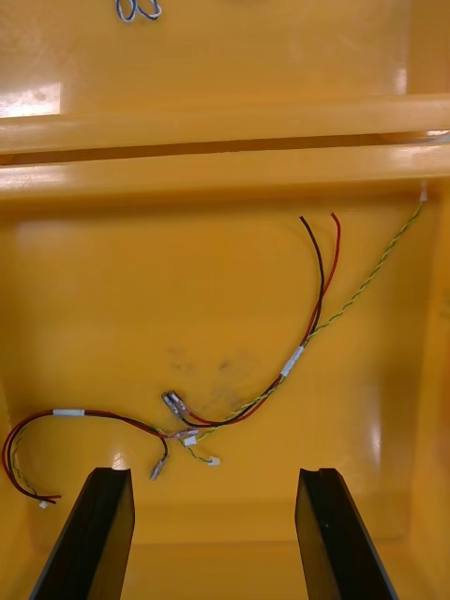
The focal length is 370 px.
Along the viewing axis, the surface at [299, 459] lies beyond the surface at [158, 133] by 113 mm.
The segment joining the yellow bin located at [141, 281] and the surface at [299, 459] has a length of 175 mm.
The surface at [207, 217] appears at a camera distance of 233 mm.
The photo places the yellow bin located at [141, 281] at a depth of 243 mm.
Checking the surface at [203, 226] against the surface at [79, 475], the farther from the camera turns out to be the surface at [79, 475].
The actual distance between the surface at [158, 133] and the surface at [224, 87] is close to 79 mm.
